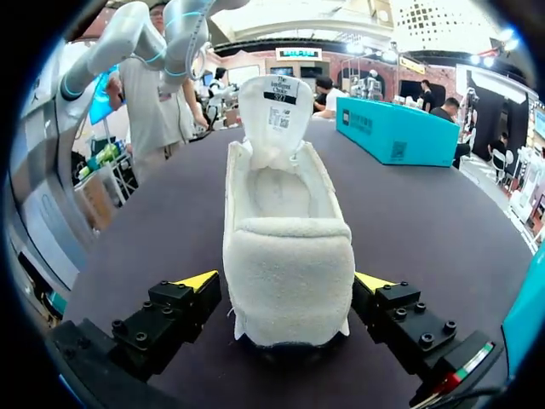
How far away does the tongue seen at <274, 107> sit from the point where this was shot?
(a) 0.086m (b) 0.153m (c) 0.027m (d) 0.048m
(b)
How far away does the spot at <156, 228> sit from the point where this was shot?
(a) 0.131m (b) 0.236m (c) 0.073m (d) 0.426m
(b)
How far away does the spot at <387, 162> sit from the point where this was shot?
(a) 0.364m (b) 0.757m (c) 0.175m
(a)
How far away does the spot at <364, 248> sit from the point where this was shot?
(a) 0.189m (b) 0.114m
(a)
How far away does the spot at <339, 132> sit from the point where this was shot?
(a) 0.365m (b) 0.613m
(b)
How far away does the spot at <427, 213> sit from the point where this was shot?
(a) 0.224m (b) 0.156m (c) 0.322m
(a)
